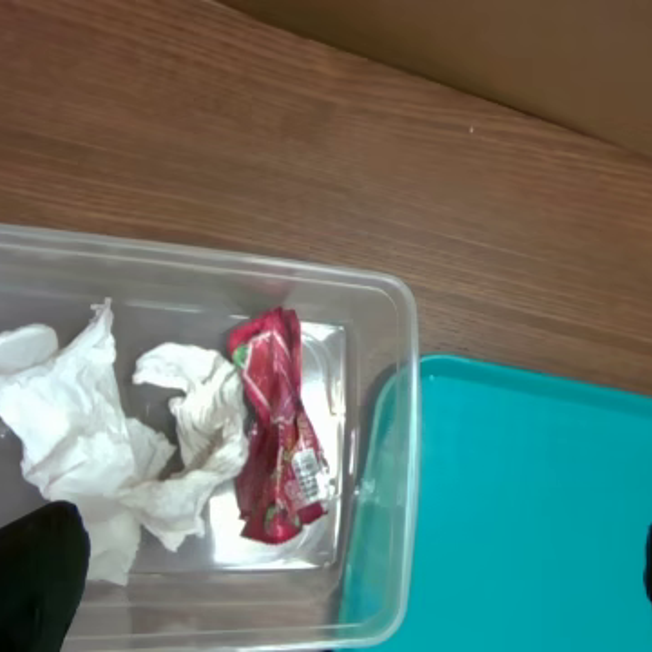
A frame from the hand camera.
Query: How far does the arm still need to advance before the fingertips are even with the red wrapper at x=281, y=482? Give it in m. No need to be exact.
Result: The remaining forward travel before the fingers are even with the red wrapper at x=281, y=482 is 0.20 metres.
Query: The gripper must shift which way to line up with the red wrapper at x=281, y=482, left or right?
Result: To reach the red wrapper at x=281, y=482, the hand has to go left.
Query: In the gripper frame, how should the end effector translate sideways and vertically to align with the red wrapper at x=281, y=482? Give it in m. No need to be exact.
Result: Aligning the claw with the red wrapper at x=281, y=482 in the gripper's frame takes 0.05 metres left and 0.16 metres down.
